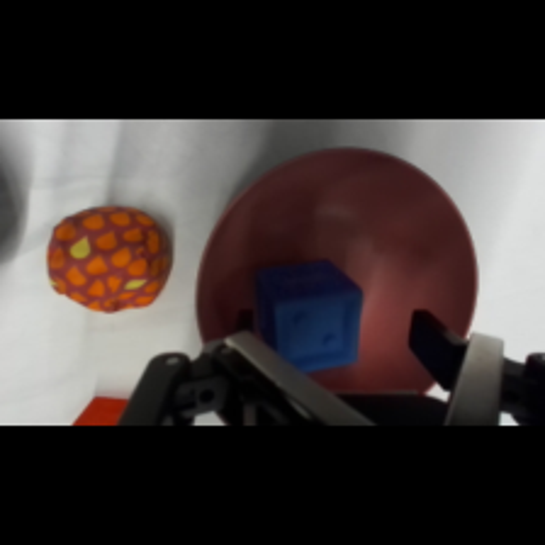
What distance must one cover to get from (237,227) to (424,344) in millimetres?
121

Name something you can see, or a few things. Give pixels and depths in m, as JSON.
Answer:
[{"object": "orange patterned ball", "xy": [110, 259], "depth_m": 0.161}, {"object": "pink bowl", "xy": [378, 220], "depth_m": 0.217}, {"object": "blue cube", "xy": [310, 315], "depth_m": 0.170}]

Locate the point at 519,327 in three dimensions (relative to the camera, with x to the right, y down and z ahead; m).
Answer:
(0.223, 0.046, 0.267)

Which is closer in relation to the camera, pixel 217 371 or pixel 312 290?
pixel 217 371

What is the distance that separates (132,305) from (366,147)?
0.20 m

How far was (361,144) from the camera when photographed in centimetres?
22.2

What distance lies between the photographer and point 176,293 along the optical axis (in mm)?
221

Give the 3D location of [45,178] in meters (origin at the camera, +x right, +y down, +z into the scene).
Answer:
(-0.153, -0.066, 0.197)

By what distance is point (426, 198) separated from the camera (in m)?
0.18

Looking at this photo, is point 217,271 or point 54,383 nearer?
point 217,271

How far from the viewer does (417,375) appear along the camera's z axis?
7.96 inches

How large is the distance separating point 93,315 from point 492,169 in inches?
13.08

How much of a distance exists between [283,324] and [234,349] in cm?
6.7

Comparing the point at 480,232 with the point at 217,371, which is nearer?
the point at 217,371

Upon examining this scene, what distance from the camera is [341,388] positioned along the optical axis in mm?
215

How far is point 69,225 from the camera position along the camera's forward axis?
0.532 ft

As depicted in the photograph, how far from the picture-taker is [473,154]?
23.5 centimetres

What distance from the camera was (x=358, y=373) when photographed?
0.728ft
